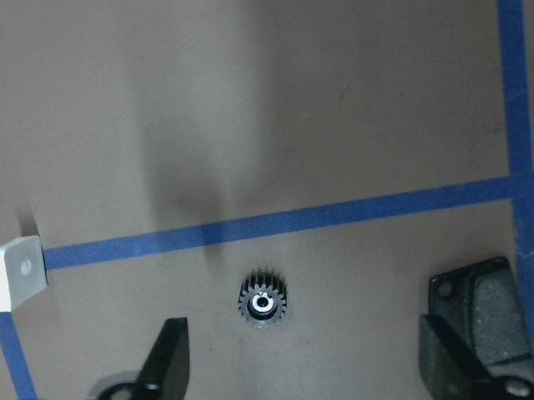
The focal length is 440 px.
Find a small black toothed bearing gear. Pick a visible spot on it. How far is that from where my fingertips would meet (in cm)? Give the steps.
Where the fingertips would meet: at (301, 331), depth ≈ 16.0 cm
Small black toothed bearing gear: at (261, 300), depth ≈ 19.6 cm
Ahead = object depth - fingertip depth = 19.6 - 16.0 = 3.6 cm
Right of the fingertips ≈ -1.5 cm
Down from the fingertips ≈ -0.1 cm
Distance = √(ahead² + right² + down²) = √(3.6² + (-1.5)² + (-0.1)²) = 3.9 cm
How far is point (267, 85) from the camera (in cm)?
18.3
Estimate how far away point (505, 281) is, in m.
0.19
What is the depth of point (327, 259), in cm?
19.8
